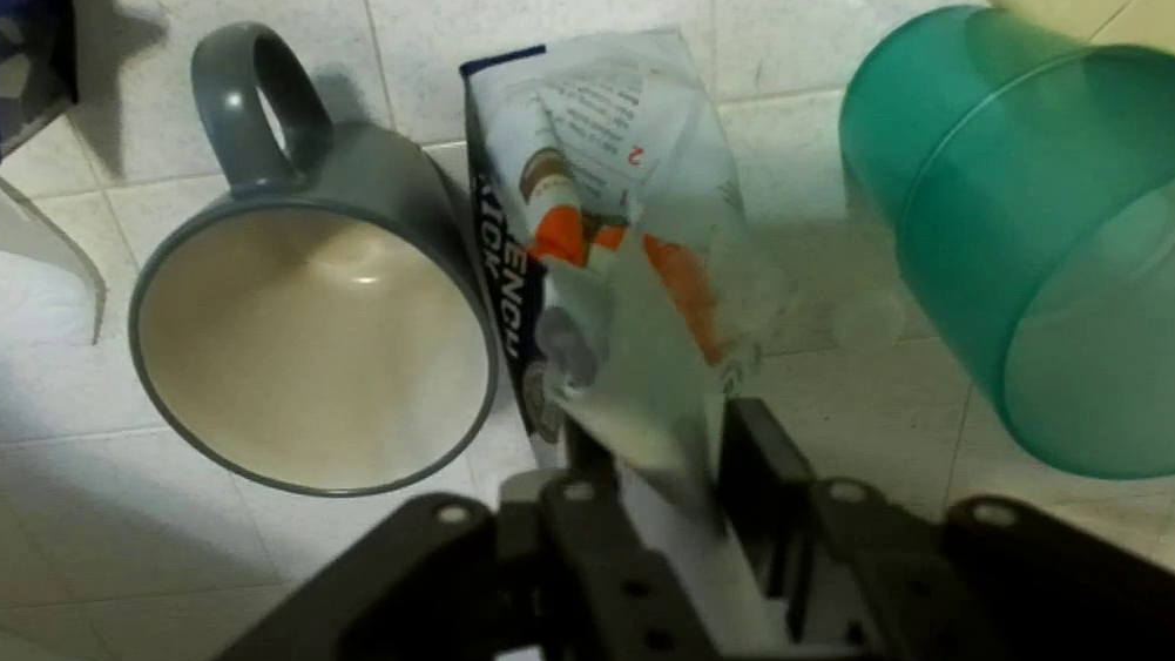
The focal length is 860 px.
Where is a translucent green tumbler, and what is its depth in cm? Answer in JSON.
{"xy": [1037, 237], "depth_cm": 17.7}
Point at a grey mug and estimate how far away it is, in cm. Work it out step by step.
Position in the image: (309, 355)
Opposite edges: (278, 487), (369, 123)
Apparent span = √((369 − 278)² + (487 − 123)²) = 375 px
Physical span ≈ 12.1 cm
Depth = focal length × physical span / apparent span = 860 × 12.1 / 375 = 27.7 cm
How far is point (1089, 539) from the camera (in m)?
0.116
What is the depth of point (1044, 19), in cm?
27.4
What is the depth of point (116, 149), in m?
0.300
